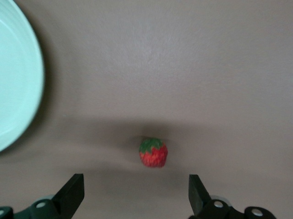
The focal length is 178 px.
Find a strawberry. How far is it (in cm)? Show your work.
Pixel: (153, 153)
Endpoints: (153, 138), (153, 167)
Apparent span = 167 - 138 = 29 px
Physical span ≈ 3.2 cm
Distance from the camera = focal length × physical span / apparent span = 178 × 3.2 / 29 = 19.6 cm
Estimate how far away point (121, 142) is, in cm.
21.3
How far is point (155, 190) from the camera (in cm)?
22.1
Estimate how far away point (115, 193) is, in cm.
22.1
